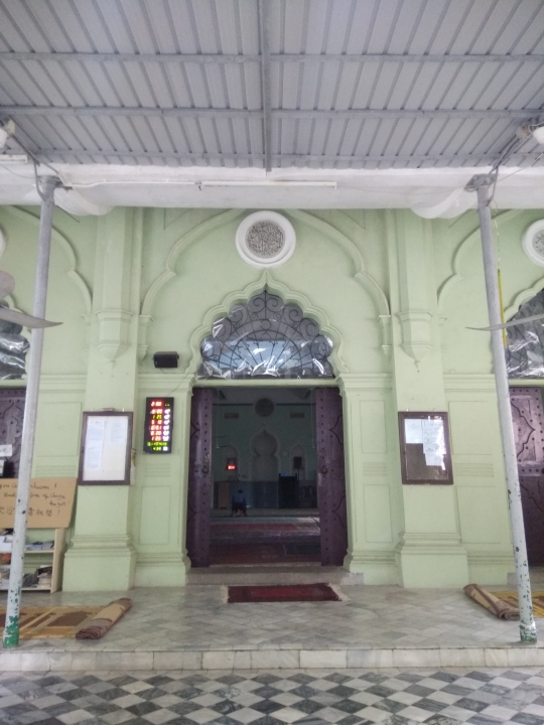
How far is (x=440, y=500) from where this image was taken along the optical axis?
225 inches

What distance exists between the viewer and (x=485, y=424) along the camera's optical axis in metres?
6.11

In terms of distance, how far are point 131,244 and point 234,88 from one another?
2.93 m

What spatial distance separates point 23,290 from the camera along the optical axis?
20.7 ft

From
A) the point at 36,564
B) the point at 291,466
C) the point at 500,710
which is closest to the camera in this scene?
the point at 500,710

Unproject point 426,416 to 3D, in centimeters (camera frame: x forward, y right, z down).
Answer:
(589, 173, 60)

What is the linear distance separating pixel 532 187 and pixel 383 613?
4298 millimetres

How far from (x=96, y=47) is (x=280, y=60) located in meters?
1.20

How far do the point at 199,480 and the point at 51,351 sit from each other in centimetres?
231

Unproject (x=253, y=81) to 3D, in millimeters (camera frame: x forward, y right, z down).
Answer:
(3719, -131, -1986)

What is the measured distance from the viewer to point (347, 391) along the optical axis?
20.2 feet

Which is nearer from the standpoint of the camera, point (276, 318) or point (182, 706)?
point (182, 706)

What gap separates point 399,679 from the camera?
3.48 metres

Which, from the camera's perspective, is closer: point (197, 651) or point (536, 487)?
point (197, 651)

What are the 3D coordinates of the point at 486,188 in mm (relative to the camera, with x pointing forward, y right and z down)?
(4812, 1954, -1587)

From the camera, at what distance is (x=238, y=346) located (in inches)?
257

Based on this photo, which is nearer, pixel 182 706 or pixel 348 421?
pixel 182 706

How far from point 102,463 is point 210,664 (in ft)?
8.80

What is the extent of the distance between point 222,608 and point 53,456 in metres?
2.59

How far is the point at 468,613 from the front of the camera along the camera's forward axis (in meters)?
4.59

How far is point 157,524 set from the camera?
582 centimetres

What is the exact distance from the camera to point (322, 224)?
6449 mm

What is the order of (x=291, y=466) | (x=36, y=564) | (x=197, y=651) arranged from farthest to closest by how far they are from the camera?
(x=291, y=466) → (x=36, y=564) → (x=197, y=651)
